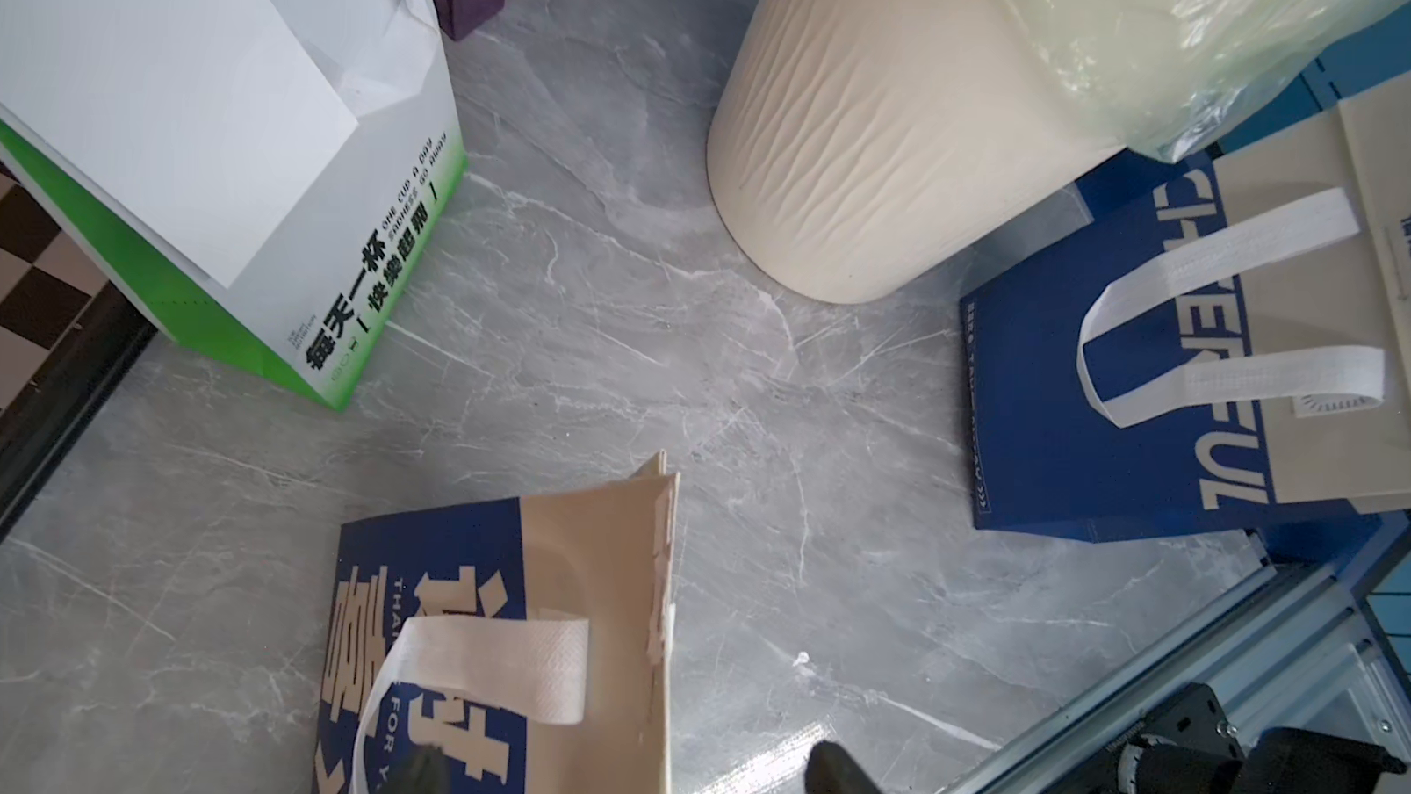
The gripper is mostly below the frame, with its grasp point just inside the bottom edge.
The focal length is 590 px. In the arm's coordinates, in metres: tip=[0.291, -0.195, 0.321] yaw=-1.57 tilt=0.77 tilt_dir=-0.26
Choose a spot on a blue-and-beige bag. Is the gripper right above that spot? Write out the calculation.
Blue-and-beige bag: pixel (445, 564)
Spot straight below the gripper: (568, 709)
Error right in the picture ≈ -0.040 m
Error up in the picture ≈ 0.042 m
Picture right, in the arm's axes = (cos(yaw), sin(yaw)) = (cos(-1.57), sin(-1.57)) = (0.001, -1.000)
Picture up, in the arm's axes = (-sin(yaw), cos(yaw)) = (1.000, 0.001)
Move = error right × picture right + error up × picture up = -0.040 × (0.001, -1.000) + 0.042 × (1.000, 0.001) = (0.042, 0.040) m
Target = tip + move = (0.291, -0.195) + (0.042, 0.040) = (0.333, -0.155) m
Length of the move = √(0.042² + 0.040²) = 0.058 m
Lined up (within 0.02 m)? 0.058 ≥ 0.02, so no
